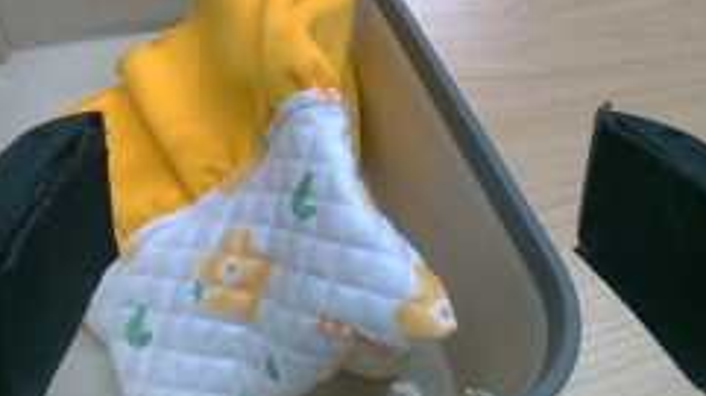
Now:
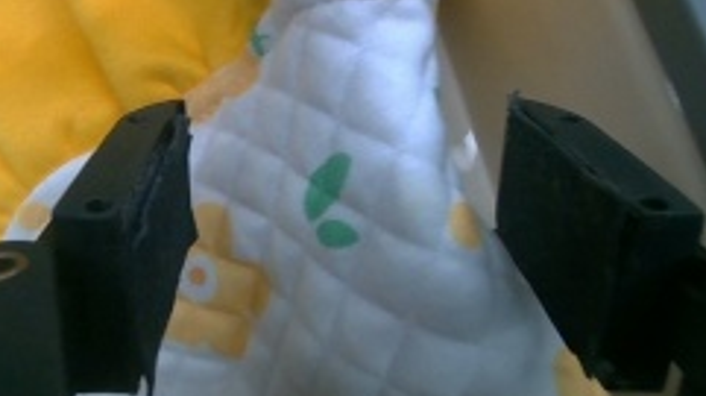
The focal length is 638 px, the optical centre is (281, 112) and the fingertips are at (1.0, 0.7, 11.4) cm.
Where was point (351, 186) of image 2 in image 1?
[313, 186]
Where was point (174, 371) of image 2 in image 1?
[212, 333]
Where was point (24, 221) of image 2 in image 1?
[123, 257]
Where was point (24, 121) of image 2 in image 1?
[129, 202]
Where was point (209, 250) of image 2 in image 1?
[236, 253]
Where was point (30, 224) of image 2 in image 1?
[127, 258]
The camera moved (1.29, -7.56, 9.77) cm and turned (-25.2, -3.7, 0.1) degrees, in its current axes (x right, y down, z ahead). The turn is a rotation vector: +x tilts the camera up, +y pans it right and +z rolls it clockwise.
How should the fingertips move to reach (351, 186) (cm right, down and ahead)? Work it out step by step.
Match in image 1: (313, 186)
Lens distortion: small
With the camera's turn undone = (313, 186) rotated by (25.2, 3.7, -0.1) degrees = (358, -103)
Shift in y = -103 - 186 = -289 px
Pixels from centre = -103 - 112 = -215 px
Depth = (focal length * move down - pixels from centre * move ahead) / shift = (638 * (-7.56) - (-215) * 9.77) / (-289) = (-4823.28 - (-2100.55)) / (-289) = -2722.73 / (-289) = 9.4 cm
Right of the camera = (x - centre x) * depth / focal length = (351 - 281) * 9.4 / 638 = 1.0 cm
Down from the camera = (y - centre y) * depth / focal length = (186 - 112) * 9.4 / 638 = 1.1 cm
From the fingertips = (right, down, depth) - fingertips = (1.0, 1.1, 9.4) - (1.0, 0.7, 11.4) = (0.0, 0.4, -2.0) cm
Between the fingers? yes
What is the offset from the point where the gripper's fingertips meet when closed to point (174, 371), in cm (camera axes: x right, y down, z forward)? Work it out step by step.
Match in image 1: (212, 333)
Lens distortion: small
With the camera's turn undone = (212, 333) rotated by (25.2, 3.7, -0.1) degrees = (257, 44)
Shift in y = 44 - 371 = -327 px
Pixels from centre = 44 - 112 = -68 px
Depth = (focal length * move down - pixels from centre * move ahead) / shift = (638 * (-7.56) - (-68) * 9.77) / (-327) = (-4823.28 - (-664.36)) / (-327) = -4158.92 / (-327) = 12.7 cm
Right of the camera = (x - centre x) * depth / focal length = (174 - 281) * 12.7 / 638 = -2.1 cm
Down from the camera = (y - centre y) * depth / focal length = (371 - 112) * 12.7 / 638 = 5.2 cm
From the fingertips = (right, down, depth) - fingertips = (-2.1, 5.2, 12.7) - (1.0, 0.7, 11.4) = (-3.1, 4.5, 1.3) cm
Between the fingers? no
